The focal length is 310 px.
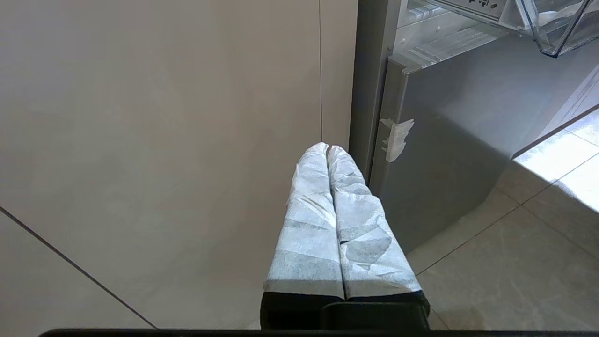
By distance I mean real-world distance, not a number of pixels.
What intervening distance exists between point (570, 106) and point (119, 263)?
71.49 inches

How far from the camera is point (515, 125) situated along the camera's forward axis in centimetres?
85.6

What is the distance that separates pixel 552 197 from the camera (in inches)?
49.72

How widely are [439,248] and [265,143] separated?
91.7 centimetres

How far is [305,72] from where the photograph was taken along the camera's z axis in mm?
474

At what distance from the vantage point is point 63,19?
292mm

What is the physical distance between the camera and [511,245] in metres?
1.134

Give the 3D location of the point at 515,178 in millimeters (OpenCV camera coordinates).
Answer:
(947, 39, 1342)

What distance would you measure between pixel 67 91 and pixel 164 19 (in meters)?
0.130

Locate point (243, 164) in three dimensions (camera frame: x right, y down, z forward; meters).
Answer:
(-0.097, -0.010, 0.532)

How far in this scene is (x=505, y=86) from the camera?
66.1 cm

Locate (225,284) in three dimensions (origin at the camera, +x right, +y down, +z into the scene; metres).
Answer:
(-0.185, 0.286, 0.769)

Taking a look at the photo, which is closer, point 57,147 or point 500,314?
point 57,147

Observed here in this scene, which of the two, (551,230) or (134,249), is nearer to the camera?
(134,249)

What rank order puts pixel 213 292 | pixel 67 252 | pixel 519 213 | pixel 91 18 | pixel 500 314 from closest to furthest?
pixel 91 18 → pixel 67 252 → pixel 213 292 → pixel 500 314 → pixel 519 213

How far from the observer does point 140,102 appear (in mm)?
378

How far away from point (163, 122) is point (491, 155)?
2.973 ft

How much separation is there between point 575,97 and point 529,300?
3.046 ft

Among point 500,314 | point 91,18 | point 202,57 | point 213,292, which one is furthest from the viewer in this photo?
point 500,314

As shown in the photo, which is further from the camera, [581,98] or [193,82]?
[581,98]

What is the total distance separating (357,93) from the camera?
1.939ft

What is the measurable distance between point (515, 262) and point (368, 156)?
0.839m

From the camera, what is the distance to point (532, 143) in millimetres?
1477
